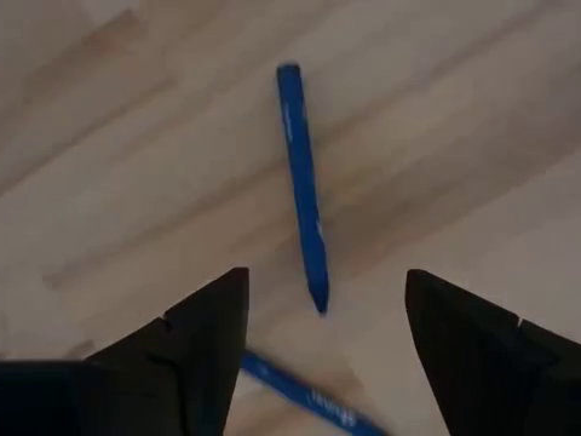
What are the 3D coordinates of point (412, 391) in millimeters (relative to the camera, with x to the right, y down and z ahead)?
(52, 74, 165)

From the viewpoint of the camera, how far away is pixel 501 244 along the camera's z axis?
0.151 meters

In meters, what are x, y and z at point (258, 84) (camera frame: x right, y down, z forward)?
(-0.011, -0.045, 0.132)

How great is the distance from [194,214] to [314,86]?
6.1cm

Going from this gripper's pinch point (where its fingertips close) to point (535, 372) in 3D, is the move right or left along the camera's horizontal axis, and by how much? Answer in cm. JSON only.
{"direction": "right", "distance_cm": 2.5}

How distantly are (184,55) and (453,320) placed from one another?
0.112 meters

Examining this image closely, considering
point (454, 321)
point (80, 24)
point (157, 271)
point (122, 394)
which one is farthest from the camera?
point (157, 271)

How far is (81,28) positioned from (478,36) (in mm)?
131

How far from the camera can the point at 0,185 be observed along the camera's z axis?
0.135 meters

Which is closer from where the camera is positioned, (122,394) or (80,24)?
(122,394)

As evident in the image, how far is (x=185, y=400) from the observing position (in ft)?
0.203

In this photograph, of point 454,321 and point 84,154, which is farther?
point 84,154

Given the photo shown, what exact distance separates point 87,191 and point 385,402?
145 millimetres

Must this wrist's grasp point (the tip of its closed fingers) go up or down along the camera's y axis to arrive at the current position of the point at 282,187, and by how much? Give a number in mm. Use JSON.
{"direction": "up", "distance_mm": 31}

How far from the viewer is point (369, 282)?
0.152 m

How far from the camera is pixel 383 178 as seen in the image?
0.142 meters

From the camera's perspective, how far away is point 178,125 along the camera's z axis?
0.134 metres

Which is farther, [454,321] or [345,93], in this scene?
[345,93]

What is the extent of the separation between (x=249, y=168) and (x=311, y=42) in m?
0.047

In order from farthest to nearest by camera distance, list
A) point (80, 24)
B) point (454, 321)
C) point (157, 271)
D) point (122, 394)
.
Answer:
point (157, 271) > point (80, 24) > point (454, 321) > point (122, 394)

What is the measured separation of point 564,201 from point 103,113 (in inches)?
6.75

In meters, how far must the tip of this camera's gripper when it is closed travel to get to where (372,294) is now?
0.049

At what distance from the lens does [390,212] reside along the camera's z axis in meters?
0.145

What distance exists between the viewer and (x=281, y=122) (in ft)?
0.445

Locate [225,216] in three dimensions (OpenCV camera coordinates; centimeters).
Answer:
(-2.3, -0.1, 14.2)

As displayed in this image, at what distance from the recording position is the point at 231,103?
133 millimetres

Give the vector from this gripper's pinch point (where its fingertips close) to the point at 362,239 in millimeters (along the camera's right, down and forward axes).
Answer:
(15, -12, 38)
